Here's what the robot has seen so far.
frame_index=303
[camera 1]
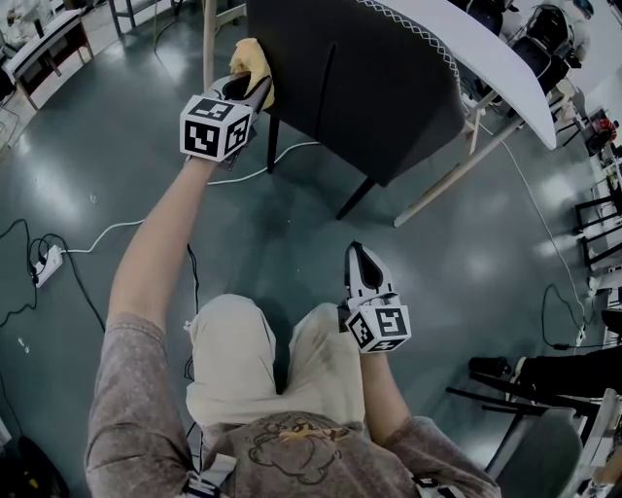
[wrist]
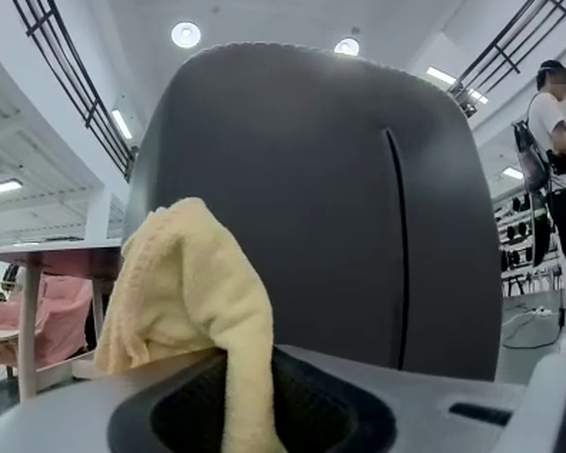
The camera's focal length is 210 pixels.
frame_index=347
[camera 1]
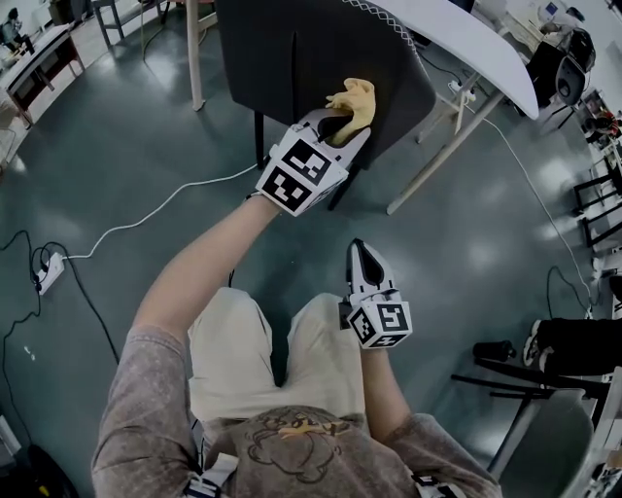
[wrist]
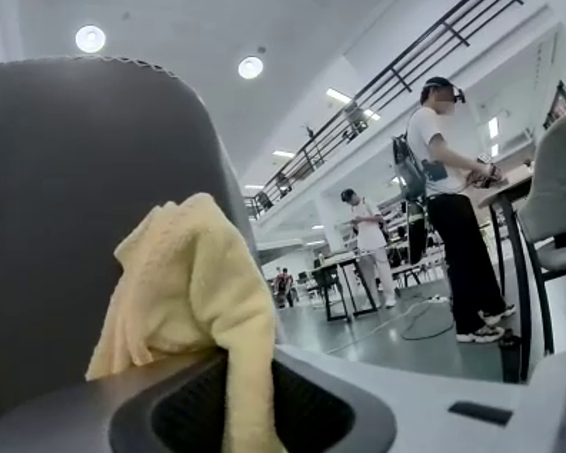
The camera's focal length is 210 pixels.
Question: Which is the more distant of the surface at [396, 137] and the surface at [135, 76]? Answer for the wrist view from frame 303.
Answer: the surface at [135, 76]

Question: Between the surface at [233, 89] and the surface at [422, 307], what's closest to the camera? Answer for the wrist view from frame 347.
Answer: the surface at [422, 307]

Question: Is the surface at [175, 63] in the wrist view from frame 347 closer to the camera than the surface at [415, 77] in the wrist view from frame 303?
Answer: no

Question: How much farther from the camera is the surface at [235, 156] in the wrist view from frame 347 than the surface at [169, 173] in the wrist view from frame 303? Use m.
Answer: 8.0 m

